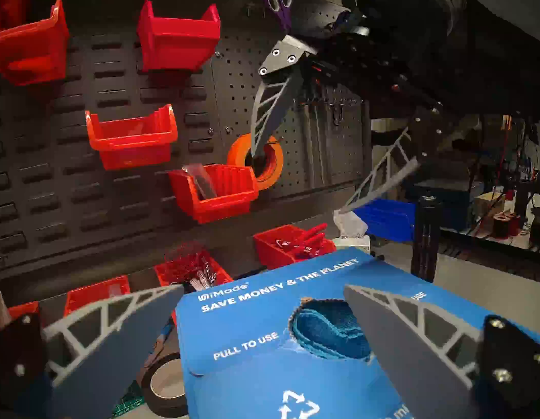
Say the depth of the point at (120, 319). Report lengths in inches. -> Close to 2.7in.
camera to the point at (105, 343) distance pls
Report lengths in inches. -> Around 2.4in.
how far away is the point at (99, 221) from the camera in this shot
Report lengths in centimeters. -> Close to 40.4cm.
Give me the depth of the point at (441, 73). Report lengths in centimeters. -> Roughly 15.3cm.
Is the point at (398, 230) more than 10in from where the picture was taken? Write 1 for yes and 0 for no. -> 1
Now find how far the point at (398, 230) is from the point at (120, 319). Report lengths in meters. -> I'd say 0.663m.
